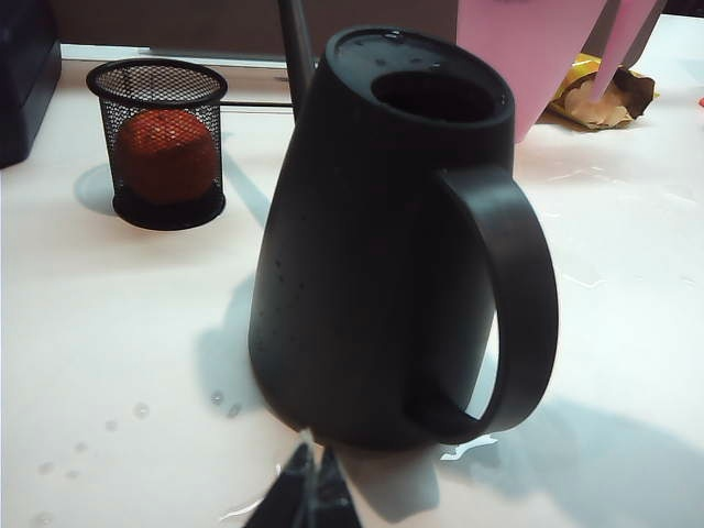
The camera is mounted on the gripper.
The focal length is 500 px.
How much does the wrist need to advance for the fingertips to be even with the orange ball in cm?
Answer:
About 26.9 centimeters
Along the gripper's pointing direction, would the kettle lie beyond a 20 centimeters advance? (yes/no)
Answer:
No
The orange ball - right of the hand or not? (yes/no)
Answer:
No
Please report the left/right offset of the kettle from the gripper. Use cm.
Answer:
Right by 1.3 centimeters
